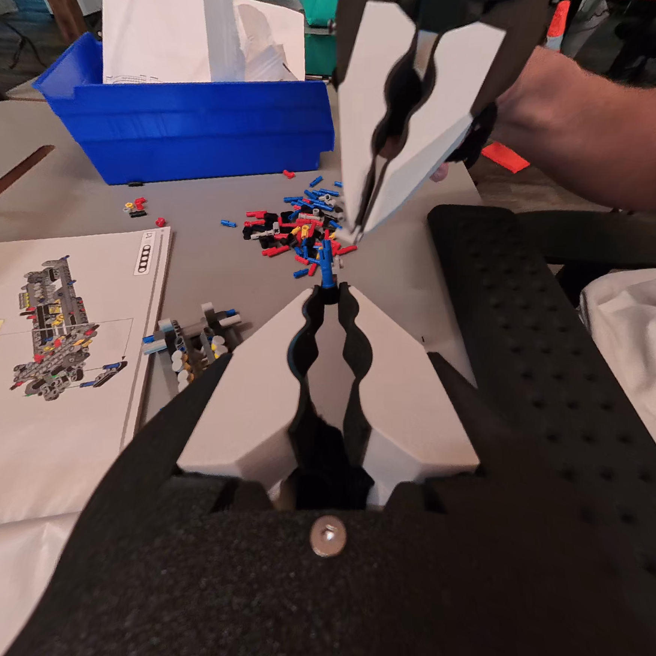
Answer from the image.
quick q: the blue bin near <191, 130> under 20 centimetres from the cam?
no
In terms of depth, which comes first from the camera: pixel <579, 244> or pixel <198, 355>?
pixel <198, 355>
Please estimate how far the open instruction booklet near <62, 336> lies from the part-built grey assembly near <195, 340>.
~11.2 centimetres
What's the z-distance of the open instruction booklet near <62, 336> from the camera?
~24.1 centimetres
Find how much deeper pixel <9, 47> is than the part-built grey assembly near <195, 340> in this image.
~267.2 centimetres
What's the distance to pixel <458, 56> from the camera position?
~12.8 centimetres
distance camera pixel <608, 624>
~4.3 centimetres
